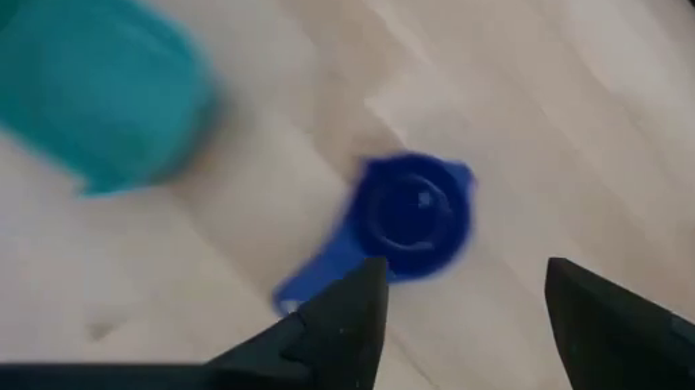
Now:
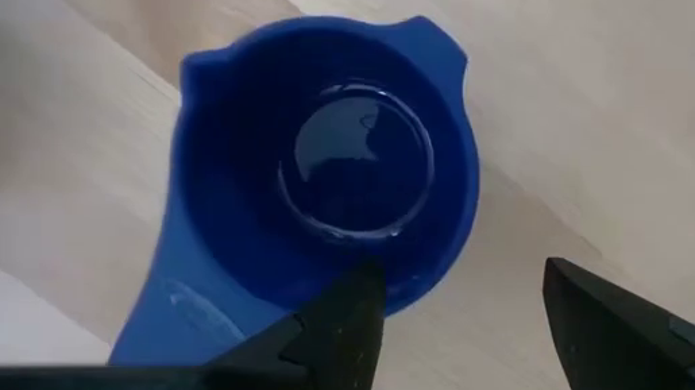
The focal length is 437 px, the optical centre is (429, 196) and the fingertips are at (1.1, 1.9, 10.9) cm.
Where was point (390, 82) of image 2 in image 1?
[434, 178]
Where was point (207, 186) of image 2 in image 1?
[356, 216]
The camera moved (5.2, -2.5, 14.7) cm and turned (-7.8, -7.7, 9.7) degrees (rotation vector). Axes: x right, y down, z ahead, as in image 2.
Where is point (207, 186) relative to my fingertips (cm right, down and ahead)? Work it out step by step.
Same point in image 1: (356, 216)
Lens distortion: small
Without the rotation = (356, 216) rotated by (7.8, 7.7, -9.7) degrees = (414, 164)
Disparity in x = 414 - 207 = 207 px
Pixels from centre = 414 - 429 = -15 px
Depth = (focal length × move right - pixels from centre × move ahead) / disparity = (437 × 5.2 - (-15) × 14.7) / 207 = (2272.4 - (-220.5)) / 207 = 2492.9 / 207 = 12.0 cm
Right of the camera = (x - centre x) × depth / focal length = (207 - 429) × 12.0 / 437 = -6.1 cm
Down from the camera = (y - centre y) × depth / focal length = (186 - 196) × 12.0 / 437 = -0.3 cm
From the fingertips = (right, down, depth) - fingertips = (-6.1, -0.3, 12.0) - (1.1, 1.9, 10.9) = (-7.2, -2.2, 1.1) cm
If I closed now, would that point be between the fingertips? no
